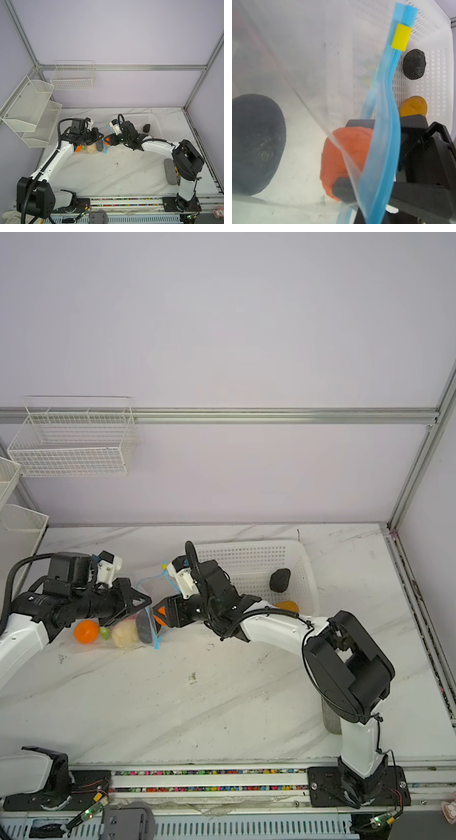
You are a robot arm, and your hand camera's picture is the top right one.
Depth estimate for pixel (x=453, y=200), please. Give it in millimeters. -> 102 mm
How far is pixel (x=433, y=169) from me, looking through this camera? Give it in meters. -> 0.133 m
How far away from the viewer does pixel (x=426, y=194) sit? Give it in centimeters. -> 10.6 cm
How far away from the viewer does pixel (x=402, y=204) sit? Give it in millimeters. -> 105 mm
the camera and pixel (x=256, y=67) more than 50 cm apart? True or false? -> false
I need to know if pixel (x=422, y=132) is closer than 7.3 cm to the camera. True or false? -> false
